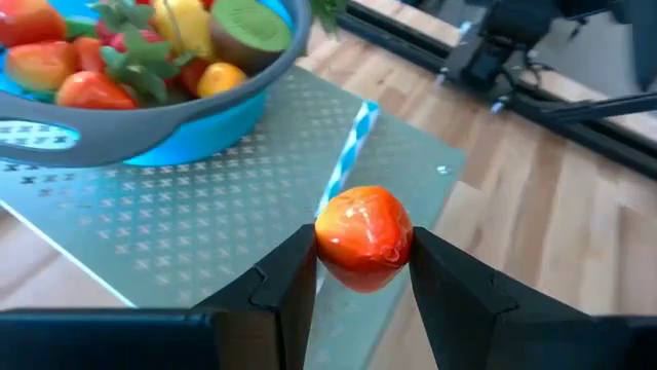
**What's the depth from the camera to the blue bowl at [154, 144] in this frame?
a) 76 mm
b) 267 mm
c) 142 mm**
c

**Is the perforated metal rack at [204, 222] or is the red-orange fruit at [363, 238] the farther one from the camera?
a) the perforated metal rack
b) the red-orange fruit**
a

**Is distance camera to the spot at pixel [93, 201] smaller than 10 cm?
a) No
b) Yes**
a

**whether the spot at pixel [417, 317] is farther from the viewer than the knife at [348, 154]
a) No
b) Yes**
b

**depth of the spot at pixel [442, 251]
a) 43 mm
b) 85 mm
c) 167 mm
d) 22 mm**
b

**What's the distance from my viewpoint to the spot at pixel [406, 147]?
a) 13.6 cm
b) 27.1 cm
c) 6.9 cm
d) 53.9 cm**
b

